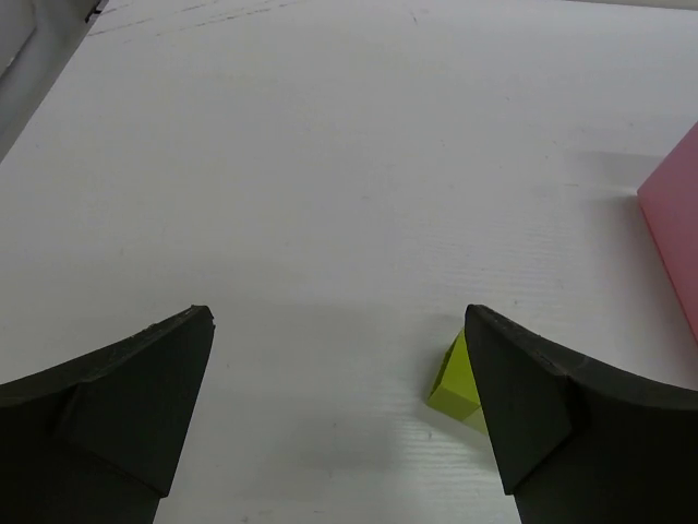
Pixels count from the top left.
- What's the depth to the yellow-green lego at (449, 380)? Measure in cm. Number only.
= 19.2
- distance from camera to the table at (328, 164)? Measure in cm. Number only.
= 29.3
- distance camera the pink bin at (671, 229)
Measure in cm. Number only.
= 25.8
